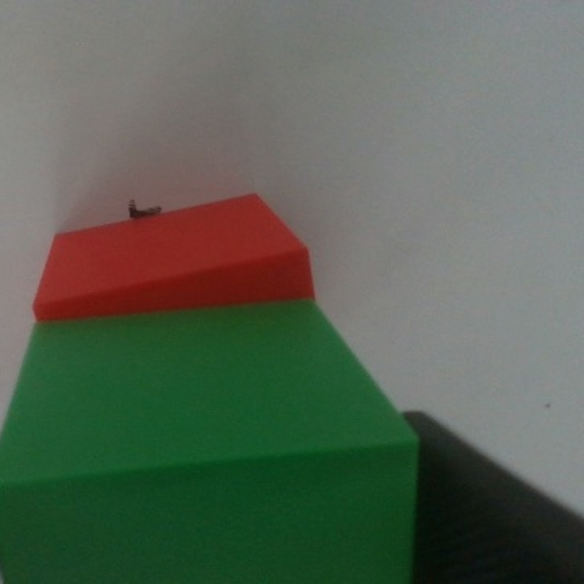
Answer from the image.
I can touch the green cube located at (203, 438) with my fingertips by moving 0.2 centimeters to the left, 2.0 centimeters up and 2.1 centimeters back.
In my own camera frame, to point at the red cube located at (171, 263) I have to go up.
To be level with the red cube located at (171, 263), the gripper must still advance 2.6 centimeters.
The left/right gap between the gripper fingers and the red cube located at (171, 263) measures 0.6 centimeters to the left.
